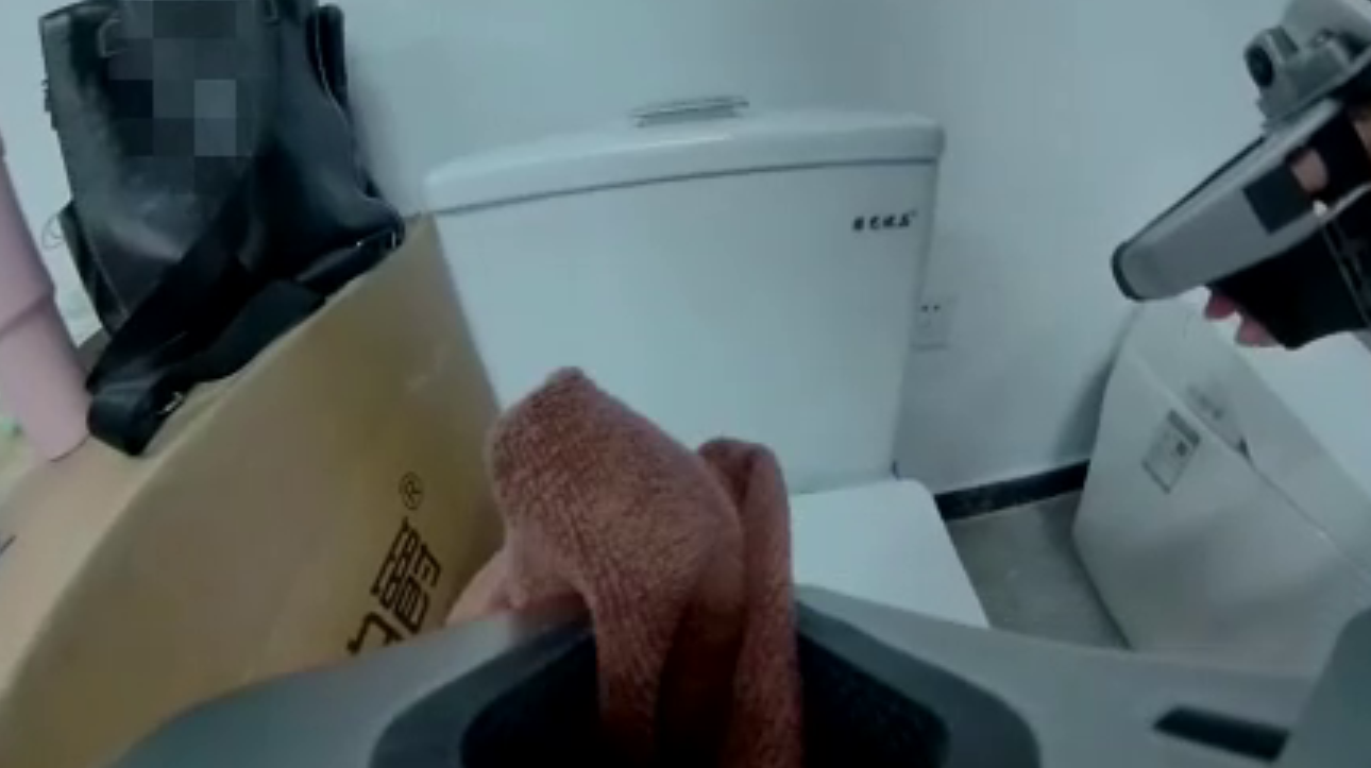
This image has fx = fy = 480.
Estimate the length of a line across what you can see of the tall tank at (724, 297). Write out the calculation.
Real size ≈ 33.4 cm
Edges: (460, 291), (916, 303)
Apparent size = √((916 - 460)² + (303 - 291)²) = 456 px
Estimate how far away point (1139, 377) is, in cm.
55.9
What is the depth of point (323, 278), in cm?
31.6
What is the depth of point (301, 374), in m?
0.268
